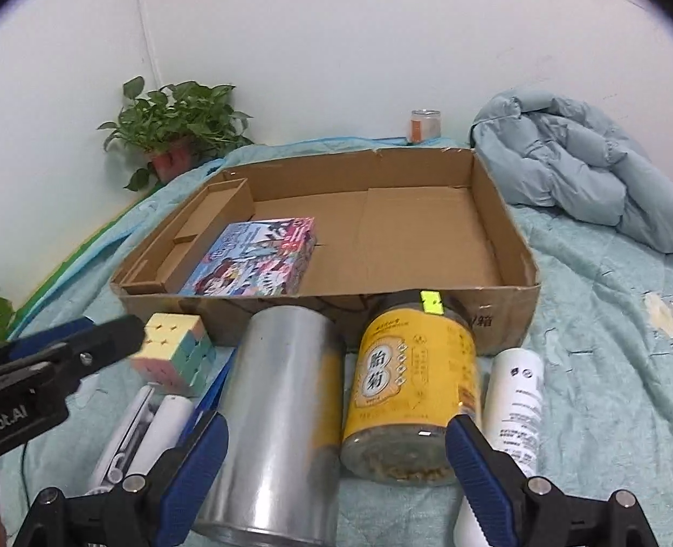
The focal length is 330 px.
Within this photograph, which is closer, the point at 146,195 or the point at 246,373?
the point at 246,373

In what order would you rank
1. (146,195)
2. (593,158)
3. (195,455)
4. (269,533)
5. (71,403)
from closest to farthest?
(195,455) → (269,533) → (71,403) → (593,158) → (146,195)

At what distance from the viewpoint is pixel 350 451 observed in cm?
16.2

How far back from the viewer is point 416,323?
19.7cm

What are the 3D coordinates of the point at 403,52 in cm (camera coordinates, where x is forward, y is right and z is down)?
(82.6, 19.7, -67.8)

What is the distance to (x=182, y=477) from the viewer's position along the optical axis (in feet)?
0.22

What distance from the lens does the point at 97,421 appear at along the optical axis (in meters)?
0.25

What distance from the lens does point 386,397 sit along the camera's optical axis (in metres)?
0.16

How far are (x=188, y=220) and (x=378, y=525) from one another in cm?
47.1

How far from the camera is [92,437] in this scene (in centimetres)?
23.2

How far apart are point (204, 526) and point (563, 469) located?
23.5 centimetres

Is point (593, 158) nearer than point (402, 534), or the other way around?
point (402, 534)

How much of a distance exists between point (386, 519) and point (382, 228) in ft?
1.24

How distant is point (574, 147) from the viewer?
438 mm

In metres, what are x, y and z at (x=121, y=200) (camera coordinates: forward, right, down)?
(0.931, -0.717, -0.274)

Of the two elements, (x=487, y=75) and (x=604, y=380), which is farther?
(x=487, y=75)

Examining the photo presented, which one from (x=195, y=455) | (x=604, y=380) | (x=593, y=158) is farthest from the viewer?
(x=593, y=158)

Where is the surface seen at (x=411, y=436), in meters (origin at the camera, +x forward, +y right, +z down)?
(0.144, 0.037, 0.078)

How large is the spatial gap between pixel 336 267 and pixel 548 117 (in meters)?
0.49

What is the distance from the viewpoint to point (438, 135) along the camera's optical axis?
909 millimetres

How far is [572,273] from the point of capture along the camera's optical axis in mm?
328

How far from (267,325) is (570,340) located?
0.895ft

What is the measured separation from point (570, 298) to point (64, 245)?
113.5cm
